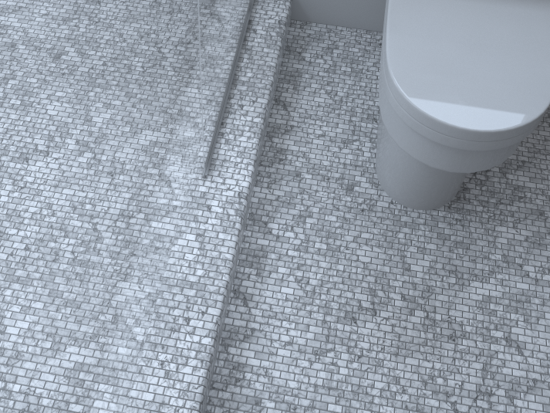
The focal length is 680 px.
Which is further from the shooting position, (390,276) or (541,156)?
(541,156)

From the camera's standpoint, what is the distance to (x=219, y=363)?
59.2 inches

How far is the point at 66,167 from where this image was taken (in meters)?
1.92

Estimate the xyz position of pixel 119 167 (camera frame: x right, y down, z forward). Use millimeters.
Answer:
(-426, -106, 1862)

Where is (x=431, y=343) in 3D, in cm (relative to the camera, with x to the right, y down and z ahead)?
(36, 31, 157)

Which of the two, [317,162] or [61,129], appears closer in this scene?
[317,162]

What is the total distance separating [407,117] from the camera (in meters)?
1.39

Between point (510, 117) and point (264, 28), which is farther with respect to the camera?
point (264, 28)

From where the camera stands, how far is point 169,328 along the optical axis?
1430 mm

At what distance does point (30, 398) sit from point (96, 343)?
0.23 metres

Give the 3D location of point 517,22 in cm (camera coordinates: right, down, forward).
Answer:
(52, -39, 152)

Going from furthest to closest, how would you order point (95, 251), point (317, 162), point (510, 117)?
point (317, 162) > point (95, 251) > point (510, 117)

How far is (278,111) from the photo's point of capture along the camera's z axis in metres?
1.95

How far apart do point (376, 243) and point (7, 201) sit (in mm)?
1071

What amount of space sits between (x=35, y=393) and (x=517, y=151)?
1.42 m

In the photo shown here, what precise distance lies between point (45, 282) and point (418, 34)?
111 centimetres

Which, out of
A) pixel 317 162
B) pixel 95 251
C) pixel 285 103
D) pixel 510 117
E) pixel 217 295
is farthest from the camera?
pixel 285 103

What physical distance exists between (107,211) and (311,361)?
0.68m

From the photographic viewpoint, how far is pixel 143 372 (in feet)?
5.80

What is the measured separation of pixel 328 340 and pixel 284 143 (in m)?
0.59

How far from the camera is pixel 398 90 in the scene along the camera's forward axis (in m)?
1.38

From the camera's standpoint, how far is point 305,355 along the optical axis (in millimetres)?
1528

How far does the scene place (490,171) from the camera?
1.87 meters
